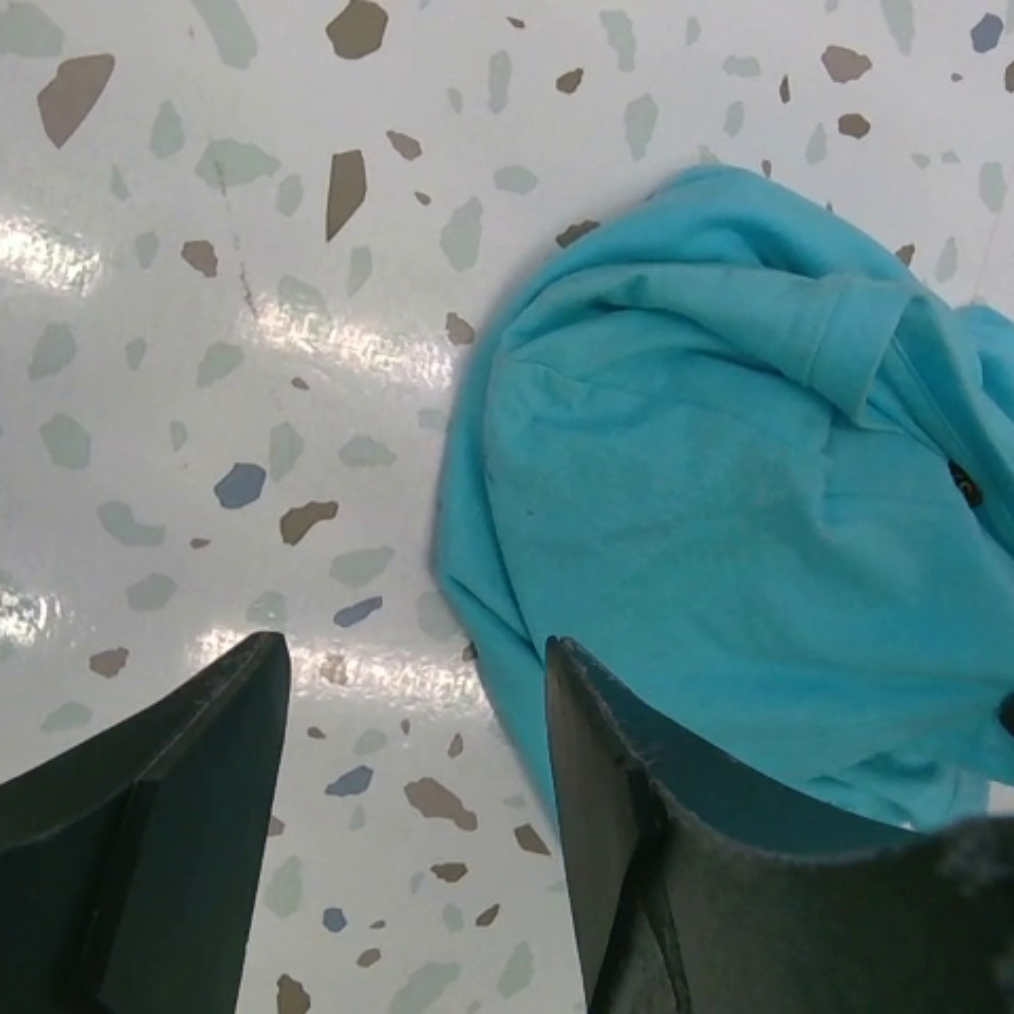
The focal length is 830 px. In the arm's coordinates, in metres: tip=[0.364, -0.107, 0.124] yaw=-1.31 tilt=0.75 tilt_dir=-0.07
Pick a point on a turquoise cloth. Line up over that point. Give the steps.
Turquoise cloth: at (715, 421)
Where the gripper would land: (320, 544)
Offset right in the picture ≈ 0.108 m
Offset up in the picture ≈ 0.040 m
Picture right, in the arm's axes = (cos(yaw), sin(yaw)) = (cos(-1.31), sin(-1.31)) = (0.258, -0.966)
Picture up, in the arm's axes = (-sin(yaw), cos(yaw)) = (0.966, 0.258)
Move = offset right × picture right + offset up × picture up = 0.108 × (0.258, -0.966) + 0.040 × (0.966, 0.258) = (0.067, -0.094) m
New position = tip + move = (0.364, -0.107) + (0.067, -0.094) = (0.431, -0.201) m
Distance to move = √(0.067² + (-0.094)²) = 0.115 m
Lined up to begin with (within 0.02 m)? 0.115 ≥ 0.02, so no
